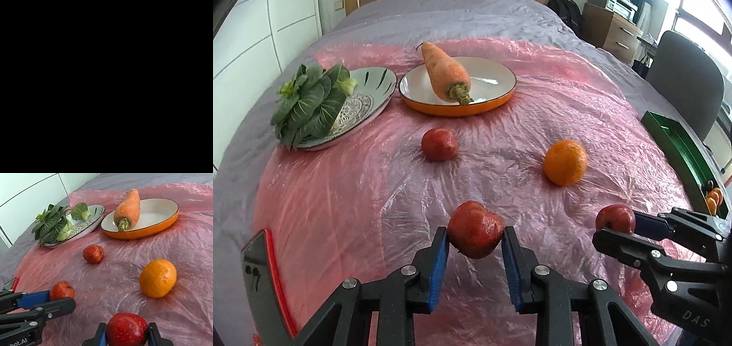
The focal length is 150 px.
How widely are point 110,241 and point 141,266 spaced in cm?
10.7

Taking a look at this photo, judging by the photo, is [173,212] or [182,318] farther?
[173,212]

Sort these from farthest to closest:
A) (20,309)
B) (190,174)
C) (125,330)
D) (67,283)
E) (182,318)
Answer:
1. (190,174)
2. (20,309)
3. (67,283)
4. (182,318)
5. (125,330)

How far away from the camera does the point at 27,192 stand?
3.102 feet

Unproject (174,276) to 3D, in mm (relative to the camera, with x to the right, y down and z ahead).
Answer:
(71, 16, 145)

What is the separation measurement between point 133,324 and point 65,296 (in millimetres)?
96

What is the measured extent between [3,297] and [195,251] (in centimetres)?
25.2

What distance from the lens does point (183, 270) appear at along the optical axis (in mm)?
163

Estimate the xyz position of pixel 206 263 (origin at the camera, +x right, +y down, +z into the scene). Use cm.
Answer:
(12.0, 0.0, 15.5)

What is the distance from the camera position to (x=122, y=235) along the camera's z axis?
0.877 feet

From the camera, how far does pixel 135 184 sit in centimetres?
54.2

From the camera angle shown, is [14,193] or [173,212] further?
[14,193]

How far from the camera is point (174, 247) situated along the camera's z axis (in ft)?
0.65

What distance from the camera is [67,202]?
2.247 feet

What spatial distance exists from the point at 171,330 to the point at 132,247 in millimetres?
148

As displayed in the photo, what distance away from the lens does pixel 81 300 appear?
19.4 cm

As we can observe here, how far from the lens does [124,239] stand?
271 millimetres

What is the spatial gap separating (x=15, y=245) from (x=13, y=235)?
1.557ft

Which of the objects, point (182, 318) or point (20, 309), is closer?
point (182, 318)

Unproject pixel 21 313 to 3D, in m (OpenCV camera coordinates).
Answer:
(-0.077, 0.043, 0.113)

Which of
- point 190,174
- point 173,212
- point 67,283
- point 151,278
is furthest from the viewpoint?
point 190,174

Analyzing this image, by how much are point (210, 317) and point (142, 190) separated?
1.200 feet

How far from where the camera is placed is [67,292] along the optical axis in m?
0.17
